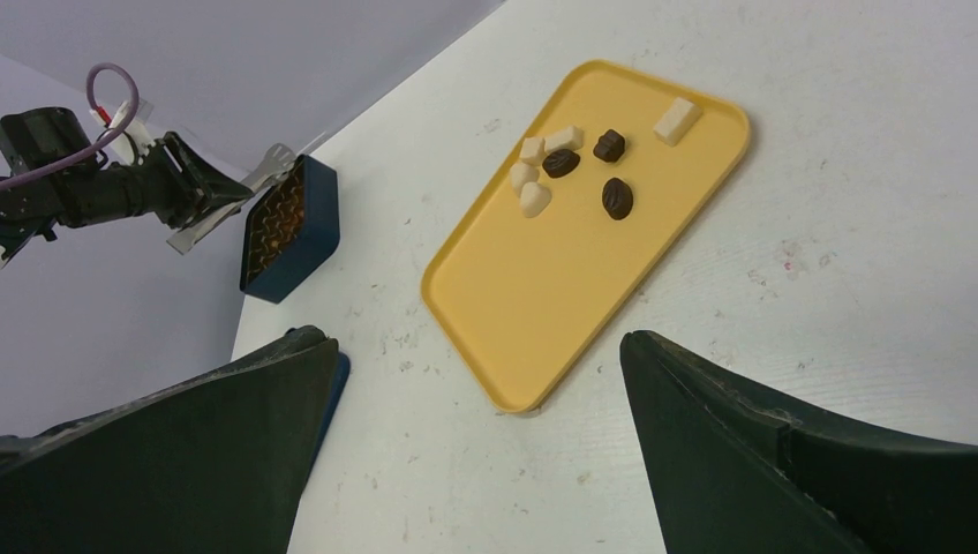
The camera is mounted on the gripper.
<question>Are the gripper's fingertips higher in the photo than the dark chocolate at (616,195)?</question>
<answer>No.</answer>
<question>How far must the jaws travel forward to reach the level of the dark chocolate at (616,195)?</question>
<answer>I'd say 9.3 inches.</answer>
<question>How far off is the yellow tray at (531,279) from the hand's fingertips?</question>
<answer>About 12.6 inches from the yellow tray.</answer>
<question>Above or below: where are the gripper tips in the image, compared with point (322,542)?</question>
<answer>The gripper tips appear above point (322,542) in the image.</answer>
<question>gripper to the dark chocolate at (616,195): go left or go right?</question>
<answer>Confirmed: right.</answer>
